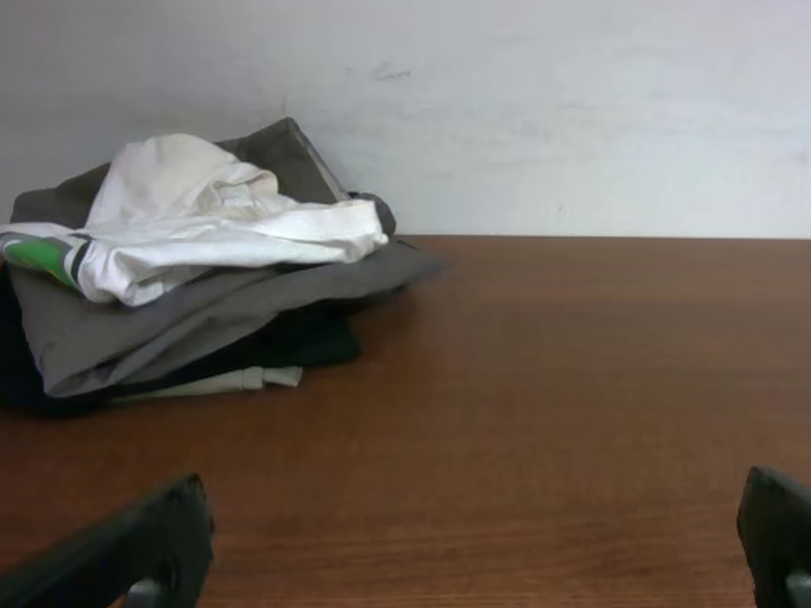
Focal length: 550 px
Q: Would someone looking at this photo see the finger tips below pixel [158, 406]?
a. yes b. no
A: a.
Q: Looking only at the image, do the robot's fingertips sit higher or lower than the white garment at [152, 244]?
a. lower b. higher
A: a.
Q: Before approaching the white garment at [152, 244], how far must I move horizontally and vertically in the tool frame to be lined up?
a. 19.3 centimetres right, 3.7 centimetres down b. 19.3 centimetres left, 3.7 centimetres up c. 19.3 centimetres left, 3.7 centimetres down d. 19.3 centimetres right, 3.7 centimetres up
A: c.
